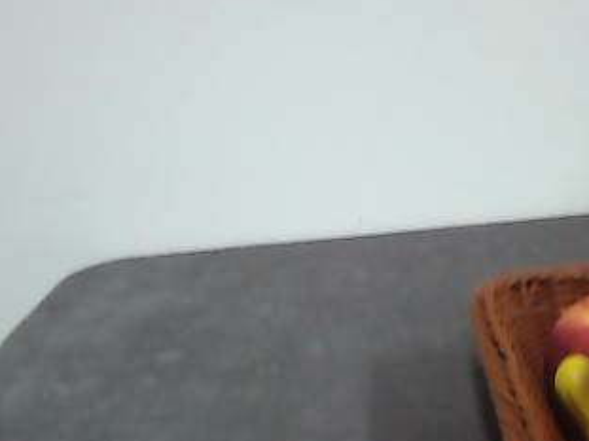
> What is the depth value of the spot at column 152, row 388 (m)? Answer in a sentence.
The spot at column 152, row 388 has a depth from the camera of 0.521 m.
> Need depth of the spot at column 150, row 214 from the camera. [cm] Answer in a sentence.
The z-distance from the camera to the spot at column 150, row 214 is 74.6 cm.
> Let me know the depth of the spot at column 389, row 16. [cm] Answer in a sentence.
The z-distance from the camera to the spot at column 389, row 16 is 68.6 cm.
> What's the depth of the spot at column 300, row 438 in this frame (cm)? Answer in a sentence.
The depth of the spot at column 300, row 438 is 44.5 cm.
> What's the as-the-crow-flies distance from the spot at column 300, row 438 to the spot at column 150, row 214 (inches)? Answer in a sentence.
The spot at column 300, row 438 and the spot at column 150, row 214 sit about 13.6 in from each other.
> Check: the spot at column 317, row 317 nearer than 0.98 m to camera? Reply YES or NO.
YES
